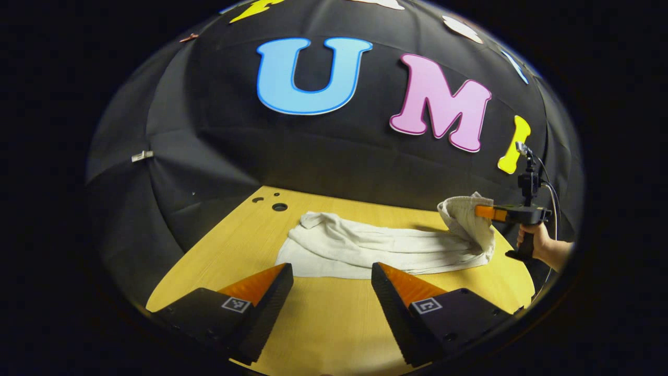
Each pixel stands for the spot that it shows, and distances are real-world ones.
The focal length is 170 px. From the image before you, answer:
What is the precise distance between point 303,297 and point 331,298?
5.2 cm

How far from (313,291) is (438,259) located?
343 mm

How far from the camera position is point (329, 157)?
1.666ft

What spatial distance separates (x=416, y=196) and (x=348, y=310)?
0.49 meters

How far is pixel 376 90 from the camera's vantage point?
1.166 ft

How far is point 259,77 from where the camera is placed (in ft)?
1.09

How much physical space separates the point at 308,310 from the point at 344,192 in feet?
1.47

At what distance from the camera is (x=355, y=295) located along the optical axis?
27.1 cm

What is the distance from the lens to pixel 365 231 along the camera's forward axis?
17.97 inches

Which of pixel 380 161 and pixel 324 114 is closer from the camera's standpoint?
pixel 324 114

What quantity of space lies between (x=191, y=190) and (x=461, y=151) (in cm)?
100.2

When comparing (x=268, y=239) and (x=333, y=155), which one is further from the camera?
(x=333, y=155)

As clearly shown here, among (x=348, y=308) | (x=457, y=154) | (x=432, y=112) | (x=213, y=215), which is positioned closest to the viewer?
(x=348, y=308)

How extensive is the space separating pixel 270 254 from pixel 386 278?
12.31 inches

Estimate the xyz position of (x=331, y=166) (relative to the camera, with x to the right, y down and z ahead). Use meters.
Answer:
(-0.005, -0.093, 0.529)

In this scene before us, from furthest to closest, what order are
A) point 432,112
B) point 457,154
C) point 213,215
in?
point 213,215 → point 457,154 → point 432,112

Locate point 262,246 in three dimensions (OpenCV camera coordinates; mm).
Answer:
(-173, 150, 366)

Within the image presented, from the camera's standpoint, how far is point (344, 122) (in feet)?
1.40

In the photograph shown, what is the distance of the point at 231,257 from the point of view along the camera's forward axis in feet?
1.01

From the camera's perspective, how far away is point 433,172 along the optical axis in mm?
490

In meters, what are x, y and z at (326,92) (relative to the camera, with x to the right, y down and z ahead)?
(-0.016, -0.300, 0.368)

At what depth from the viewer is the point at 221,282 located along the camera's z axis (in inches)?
9.19

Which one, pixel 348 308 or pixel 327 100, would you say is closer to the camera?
pixel 348 308
